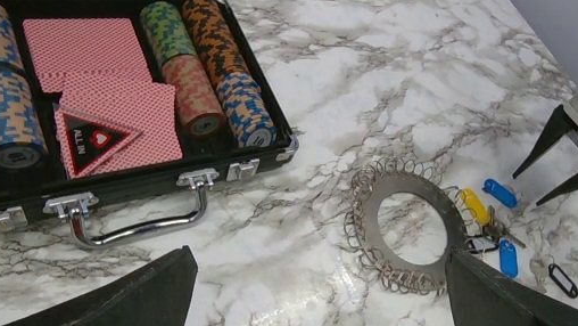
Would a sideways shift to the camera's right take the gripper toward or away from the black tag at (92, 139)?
away from
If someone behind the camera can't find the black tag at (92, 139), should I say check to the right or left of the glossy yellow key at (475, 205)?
left
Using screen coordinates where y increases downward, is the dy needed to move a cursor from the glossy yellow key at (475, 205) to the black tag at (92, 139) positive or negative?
negative
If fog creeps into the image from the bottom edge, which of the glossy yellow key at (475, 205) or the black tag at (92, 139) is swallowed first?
the glossy yellow key
